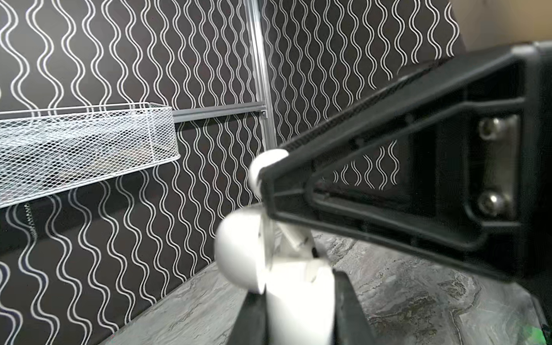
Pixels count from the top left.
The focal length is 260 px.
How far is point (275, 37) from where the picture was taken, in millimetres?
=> About 894 mm.
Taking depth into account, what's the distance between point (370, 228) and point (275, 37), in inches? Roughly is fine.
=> About 37 in.
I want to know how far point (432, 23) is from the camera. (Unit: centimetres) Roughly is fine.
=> About 58 cm.
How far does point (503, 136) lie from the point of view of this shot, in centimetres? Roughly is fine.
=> About 7 cm.
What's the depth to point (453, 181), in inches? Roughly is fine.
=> About 3 in.
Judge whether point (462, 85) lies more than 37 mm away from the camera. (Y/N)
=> Y.
